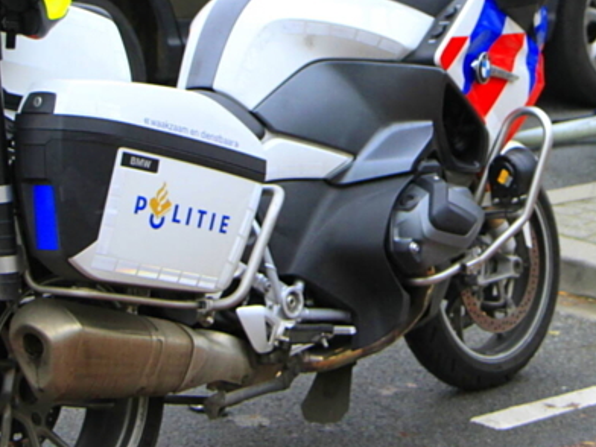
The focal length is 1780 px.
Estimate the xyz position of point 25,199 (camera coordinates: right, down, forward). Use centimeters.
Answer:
(-54, -5, 354)

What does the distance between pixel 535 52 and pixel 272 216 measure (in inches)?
49.7

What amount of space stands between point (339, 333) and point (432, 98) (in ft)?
2.16

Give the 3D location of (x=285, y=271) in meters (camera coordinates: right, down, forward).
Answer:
(-0.03, 0.11, 4.13)

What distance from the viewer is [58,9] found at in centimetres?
354

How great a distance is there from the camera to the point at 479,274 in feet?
15.8

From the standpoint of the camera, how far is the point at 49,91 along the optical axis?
3579 millimetres

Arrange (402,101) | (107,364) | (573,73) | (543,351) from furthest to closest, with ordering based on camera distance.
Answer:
(573,73) → (543,351) → (402,101) → (107,364)

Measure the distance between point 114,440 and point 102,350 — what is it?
0.44 meters

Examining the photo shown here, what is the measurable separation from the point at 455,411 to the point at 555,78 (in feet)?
12.3

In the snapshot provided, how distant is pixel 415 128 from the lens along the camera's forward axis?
14.5 ft

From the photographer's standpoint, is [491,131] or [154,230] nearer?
[154,230]

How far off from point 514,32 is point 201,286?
1.40 metres

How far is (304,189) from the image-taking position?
4.19 m

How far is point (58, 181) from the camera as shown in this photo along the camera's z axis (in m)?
3.51

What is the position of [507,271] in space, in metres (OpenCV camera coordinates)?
(0.58, 0.13, 4.91)

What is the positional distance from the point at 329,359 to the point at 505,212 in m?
0.83

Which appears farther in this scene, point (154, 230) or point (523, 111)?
point (523, 111)

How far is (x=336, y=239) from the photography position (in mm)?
4194

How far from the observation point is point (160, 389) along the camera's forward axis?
383 centimetres

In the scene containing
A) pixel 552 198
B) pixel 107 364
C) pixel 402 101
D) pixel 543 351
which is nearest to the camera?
pixel 107 364

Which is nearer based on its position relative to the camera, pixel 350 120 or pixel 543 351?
pixel 350 120

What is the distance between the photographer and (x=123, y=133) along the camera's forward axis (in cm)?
360
